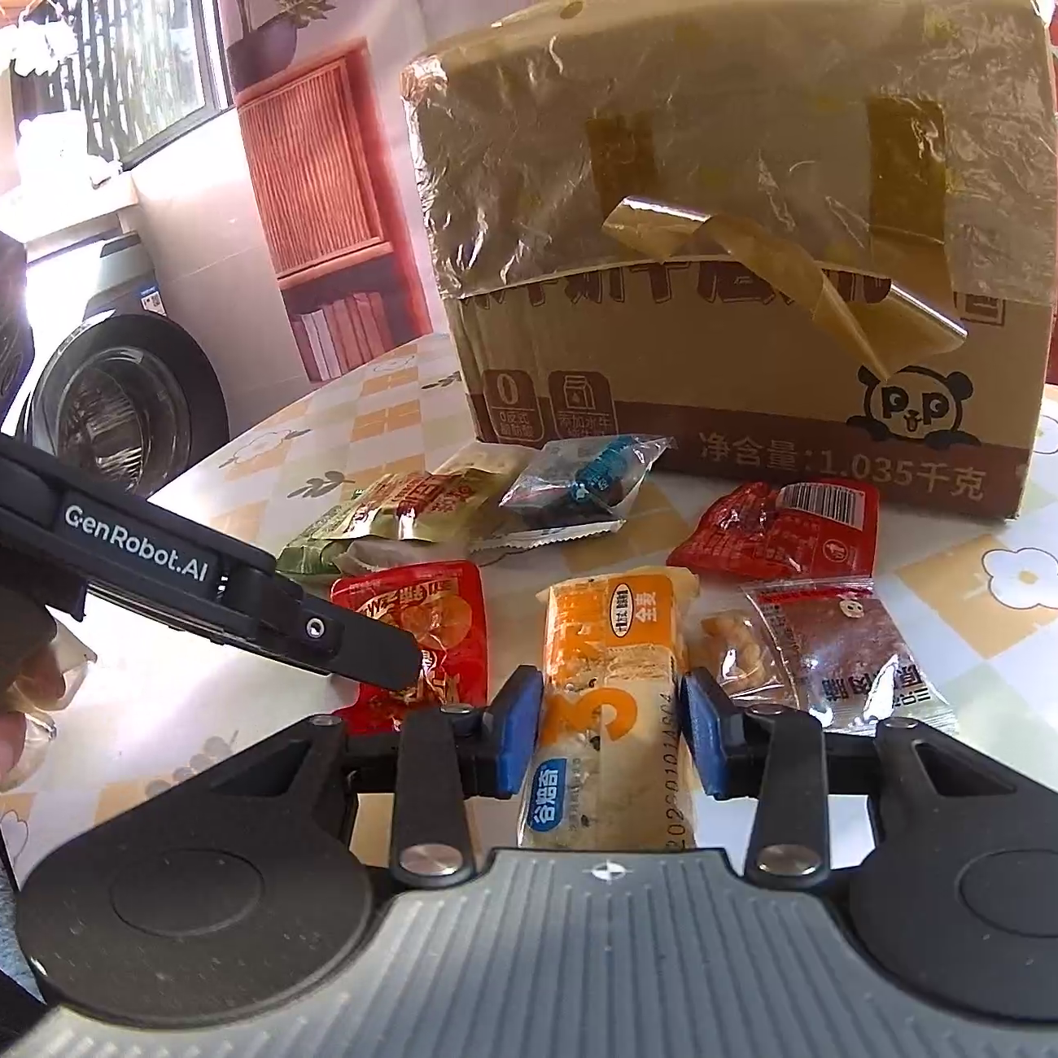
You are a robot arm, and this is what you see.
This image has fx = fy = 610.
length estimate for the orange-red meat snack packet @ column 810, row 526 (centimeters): 7.4
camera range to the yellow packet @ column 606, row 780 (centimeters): 11.5
